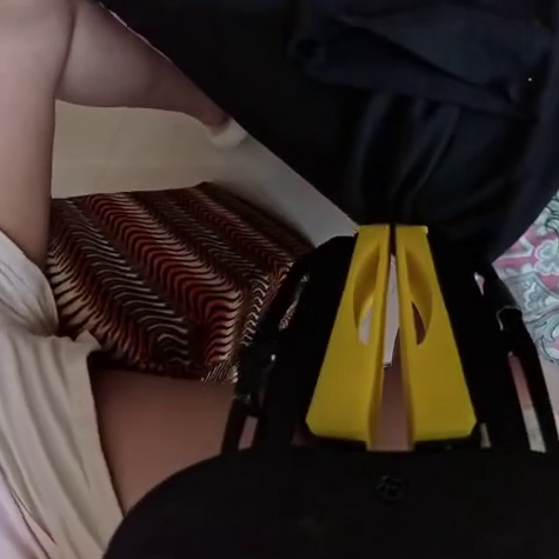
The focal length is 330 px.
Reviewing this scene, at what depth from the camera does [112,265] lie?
0.365m

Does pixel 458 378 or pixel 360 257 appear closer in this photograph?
pixel 458 378

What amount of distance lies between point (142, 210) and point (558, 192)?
50.7 cm

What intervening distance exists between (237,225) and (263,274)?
123 mm

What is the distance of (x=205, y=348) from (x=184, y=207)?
0.260 meters

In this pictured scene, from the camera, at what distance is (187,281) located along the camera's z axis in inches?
16.31

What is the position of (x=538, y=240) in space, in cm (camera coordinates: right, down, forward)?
(12.2, -1.5, 12.2)

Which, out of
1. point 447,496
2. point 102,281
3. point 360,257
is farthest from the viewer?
point 102,281

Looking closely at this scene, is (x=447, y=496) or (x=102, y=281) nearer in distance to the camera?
(x=447, y=496)

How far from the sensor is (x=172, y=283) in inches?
15.70

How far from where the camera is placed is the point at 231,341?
0.440 m

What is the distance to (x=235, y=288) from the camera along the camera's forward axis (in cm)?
44.9

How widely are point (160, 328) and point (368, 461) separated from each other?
1.064 feet

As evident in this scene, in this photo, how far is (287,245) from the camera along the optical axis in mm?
614

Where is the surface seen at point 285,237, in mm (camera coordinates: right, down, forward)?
(10, -80, 636)

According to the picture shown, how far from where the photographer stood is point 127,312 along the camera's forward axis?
332 millimetres

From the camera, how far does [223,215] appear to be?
1.933ft

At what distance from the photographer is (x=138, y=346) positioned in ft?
1.034

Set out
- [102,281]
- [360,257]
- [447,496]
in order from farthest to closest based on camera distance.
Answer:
[102,281], [360,257], [447,496]

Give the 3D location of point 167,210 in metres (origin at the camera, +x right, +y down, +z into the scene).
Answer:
(-0.180, -0.102, 0.516)

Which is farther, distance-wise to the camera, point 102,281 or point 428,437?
point 102,281

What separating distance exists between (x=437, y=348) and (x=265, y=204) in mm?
761
